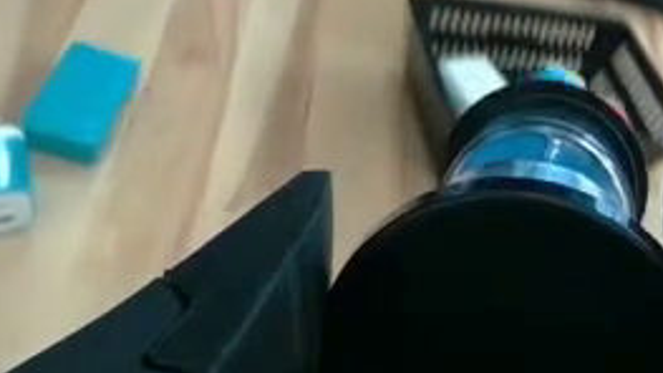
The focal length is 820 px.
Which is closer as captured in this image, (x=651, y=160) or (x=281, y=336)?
(x=281, y=336)

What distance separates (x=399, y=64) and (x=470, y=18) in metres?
0.051

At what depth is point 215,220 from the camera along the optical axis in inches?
15.49

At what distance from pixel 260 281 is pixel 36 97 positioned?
344 millimetres

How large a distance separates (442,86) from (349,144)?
0.194 feet

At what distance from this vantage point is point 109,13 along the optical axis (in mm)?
461

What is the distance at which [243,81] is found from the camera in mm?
454

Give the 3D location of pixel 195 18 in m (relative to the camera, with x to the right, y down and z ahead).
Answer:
(-0.077, -0.097, 0.477)

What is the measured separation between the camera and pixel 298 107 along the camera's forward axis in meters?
0.454

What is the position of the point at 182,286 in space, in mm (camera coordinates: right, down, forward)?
(-13, 8, 77)

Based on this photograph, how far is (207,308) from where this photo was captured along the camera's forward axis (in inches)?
2.86

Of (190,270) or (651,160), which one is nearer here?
(190,270)

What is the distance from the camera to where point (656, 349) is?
87 mm

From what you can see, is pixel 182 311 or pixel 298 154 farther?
pixel 298 154

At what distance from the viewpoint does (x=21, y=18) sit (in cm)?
44.1

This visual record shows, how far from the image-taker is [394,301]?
0.304 ft

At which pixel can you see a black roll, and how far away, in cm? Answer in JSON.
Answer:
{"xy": [507, 361], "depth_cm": 9.1}

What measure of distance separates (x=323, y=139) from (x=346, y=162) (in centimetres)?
1.8
